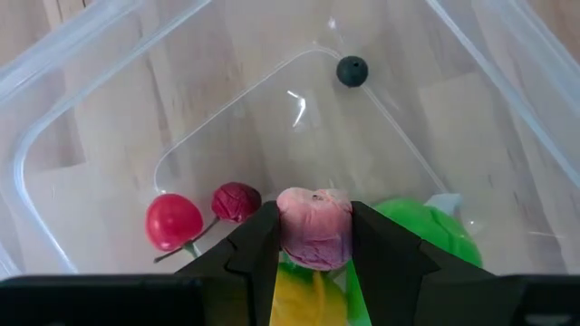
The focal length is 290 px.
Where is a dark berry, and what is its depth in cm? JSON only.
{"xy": [352, 70], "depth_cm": 14.2}
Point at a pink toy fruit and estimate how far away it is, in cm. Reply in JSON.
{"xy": [315, 225], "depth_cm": 9.5}
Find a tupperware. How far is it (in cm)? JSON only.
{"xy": [82, 136], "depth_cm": 15.1}
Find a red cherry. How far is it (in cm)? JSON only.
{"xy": [174, 222], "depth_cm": 13.2}
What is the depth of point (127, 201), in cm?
15.0
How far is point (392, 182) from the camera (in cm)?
15.0
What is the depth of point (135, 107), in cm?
15.2
